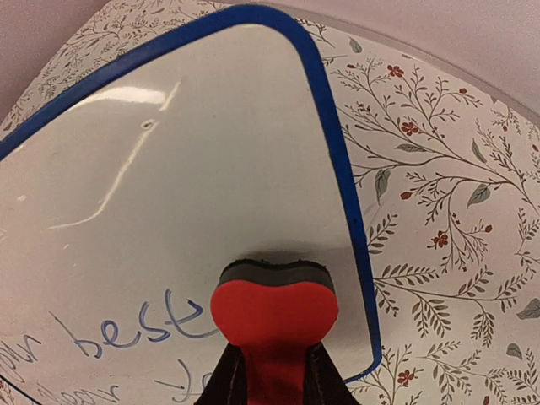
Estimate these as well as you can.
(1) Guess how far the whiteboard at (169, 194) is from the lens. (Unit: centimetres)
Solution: 9.2 cm
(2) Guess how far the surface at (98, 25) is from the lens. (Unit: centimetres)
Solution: 41.9 cm
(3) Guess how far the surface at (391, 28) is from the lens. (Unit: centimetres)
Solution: 29.1 cm
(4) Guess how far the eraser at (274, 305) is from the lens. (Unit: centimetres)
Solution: 7.9 cm
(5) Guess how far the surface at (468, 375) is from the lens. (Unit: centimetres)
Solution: 16.4 cm
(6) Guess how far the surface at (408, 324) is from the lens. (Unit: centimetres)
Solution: 18.9 cm
